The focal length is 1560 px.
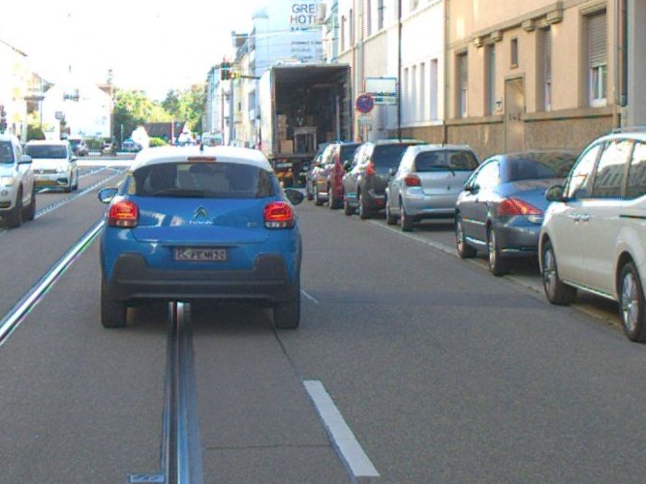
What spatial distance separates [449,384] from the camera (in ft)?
34.5

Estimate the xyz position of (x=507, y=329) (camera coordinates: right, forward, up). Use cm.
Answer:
(161, 1390, -73)

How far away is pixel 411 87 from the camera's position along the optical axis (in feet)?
171

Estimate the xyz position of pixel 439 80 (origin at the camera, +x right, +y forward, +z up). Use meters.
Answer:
(3.43, 46.44, 4.56)

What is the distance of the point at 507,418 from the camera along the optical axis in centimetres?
930

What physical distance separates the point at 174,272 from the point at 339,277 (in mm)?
6497

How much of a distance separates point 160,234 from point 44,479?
5252mm

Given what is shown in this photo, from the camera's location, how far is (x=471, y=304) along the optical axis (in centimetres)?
1610

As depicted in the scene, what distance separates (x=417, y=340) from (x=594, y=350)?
55.8 inches

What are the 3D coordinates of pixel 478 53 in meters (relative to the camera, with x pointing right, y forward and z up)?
(4.02, 40.48, 4.65)

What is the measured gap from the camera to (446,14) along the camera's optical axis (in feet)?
147

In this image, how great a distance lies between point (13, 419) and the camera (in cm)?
888

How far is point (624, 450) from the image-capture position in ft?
27.9

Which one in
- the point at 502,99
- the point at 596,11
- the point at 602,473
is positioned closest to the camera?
the point at 602,473

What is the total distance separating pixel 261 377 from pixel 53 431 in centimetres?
226

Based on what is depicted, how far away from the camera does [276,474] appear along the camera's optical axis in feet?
24.7

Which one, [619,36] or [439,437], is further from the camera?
[619,36]

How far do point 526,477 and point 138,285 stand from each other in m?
5.37

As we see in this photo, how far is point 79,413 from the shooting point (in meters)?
8.93

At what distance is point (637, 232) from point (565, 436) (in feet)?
15.9

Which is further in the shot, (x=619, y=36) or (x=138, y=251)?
(x=619, y=36)

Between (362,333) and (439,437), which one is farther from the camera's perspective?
(362,333)

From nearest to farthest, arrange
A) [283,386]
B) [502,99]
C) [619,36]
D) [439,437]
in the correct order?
[439,437]
[283,386]
[619,36]
[502,99]
